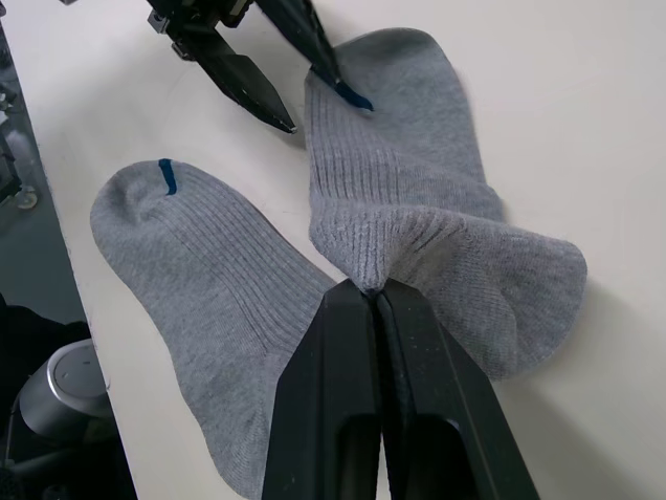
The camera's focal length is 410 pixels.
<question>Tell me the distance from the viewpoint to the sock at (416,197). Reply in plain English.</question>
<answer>Estimated at 163 millimetres.</answer>
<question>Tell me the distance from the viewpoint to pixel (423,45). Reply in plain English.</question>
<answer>Estimated at 209 millimetres.</answer>
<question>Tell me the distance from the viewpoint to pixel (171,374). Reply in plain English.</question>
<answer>Estimated at 185 millimetres.</answer>
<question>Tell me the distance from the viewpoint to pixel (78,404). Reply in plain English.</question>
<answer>Estimated at 330 millimetres.</answer>
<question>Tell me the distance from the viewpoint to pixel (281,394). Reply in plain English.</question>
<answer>Estimated at 64 millimetres.</answer>
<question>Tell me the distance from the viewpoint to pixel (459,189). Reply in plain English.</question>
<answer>Estimated at 165 millimetres.</answer>
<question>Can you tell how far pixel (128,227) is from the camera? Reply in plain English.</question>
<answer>Approximately 228 millimetres.</answer>
